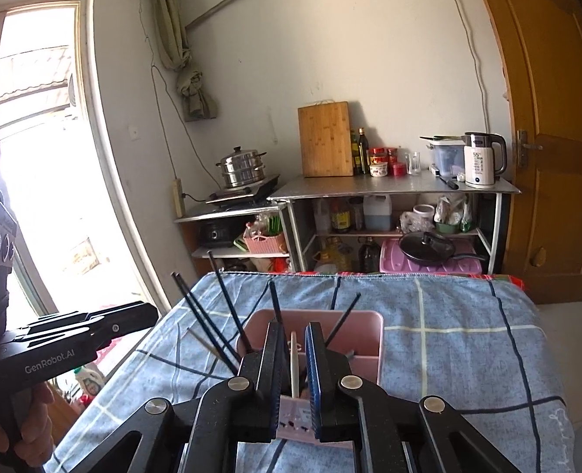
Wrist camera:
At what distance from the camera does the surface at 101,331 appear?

0.132 m

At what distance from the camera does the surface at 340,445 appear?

0.240 m

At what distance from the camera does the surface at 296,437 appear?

0.259 m

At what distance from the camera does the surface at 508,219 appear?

1.019 m

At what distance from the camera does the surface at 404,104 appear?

1.292 m

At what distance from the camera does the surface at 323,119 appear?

1.453 m

